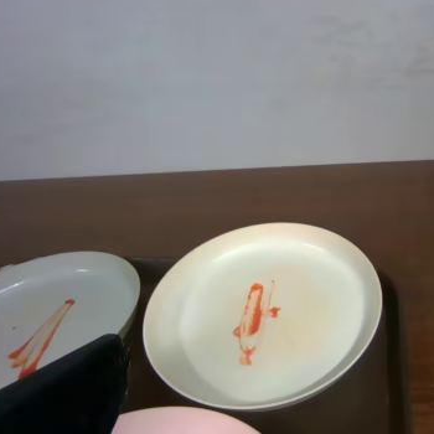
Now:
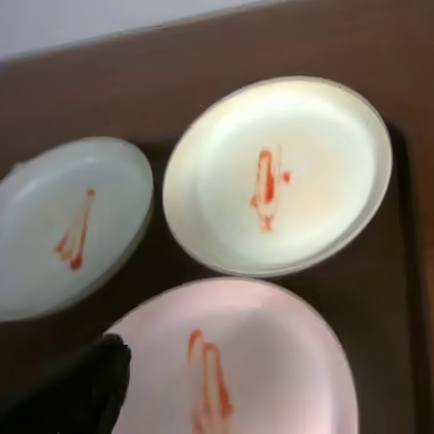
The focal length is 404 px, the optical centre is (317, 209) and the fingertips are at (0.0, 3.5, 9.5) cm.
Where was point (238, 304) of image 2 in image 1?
out of view
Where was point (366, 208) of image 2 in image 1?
[352, 352]
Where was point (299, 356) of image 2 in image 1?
out of view
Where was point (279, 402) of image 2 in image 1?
out of view
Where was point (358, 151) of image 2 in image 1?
[349, 296]
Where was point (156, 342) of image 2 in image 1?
out of view
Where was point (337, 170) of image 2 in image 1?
[327, 311]
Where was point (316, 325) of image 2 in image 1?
out of view
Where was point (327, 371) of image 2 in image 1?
out of view
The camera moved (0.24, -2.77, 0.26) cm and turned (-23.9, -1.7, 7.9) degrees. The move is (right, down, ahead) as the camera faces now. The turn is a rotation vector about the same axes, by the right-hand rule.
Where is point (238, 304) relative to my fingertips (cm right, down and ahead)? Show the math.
Same point in image 1: out of view, so can't triangulate
Estimated depth ≈ 27.8 cm
Right of the camera = (x - centre x) × depth / focal length = (238 - 317) × 27.8 / 404 = -5.4 cm
Down from the camera = (y - centre y) × depth / focal length = (304 - 209) × 27.8 / 404 = 6.5 cm
From the fingertips = (right, down, depth) - fingertips = (-5.4, 6.5, 27.8) - (0.0, 3.5, 9.5) = (-5.4, 3.0, 18.3) cm
Would the fingertips close on that exact spot? no
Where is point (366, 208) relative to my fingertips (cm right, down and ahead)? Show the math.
Same point in image 1: (352, 352)
Lens distortion: small
Without the rotation = (352, 352) rotated by (23.9, 1.7, -7.9) degrees = (369, 172)
Shift in y = 172 - 208 = -36 px
Pixels from centre = 172 - 209 = -37 px
Depth = (focal length × move down - pixels from centre × move ahead) / shift = (404 × (-2.77) - (-37) × 0.26) / (-36) = (-1119.08 - (-9.62)) / (-36) = -1109.46 / (-36) = 30.8 cm
Right of the camera = (x - centre x) × depth / focal length = (366 - 317) × 30.8 / 404 = 3.7 cm
Down from the camera = (y - centre y) × depth / focal length = (208 - 209) × 30.8 / 404 = -0.1 cm
From the fingertips = (right, down, depth) - fingertips = (3.7, -0.1, 30.8) - (0.0, 3.5, 9.5) = (3.7, -3.6, 21.3) cm
Would the fingertips close on that exact spot? no
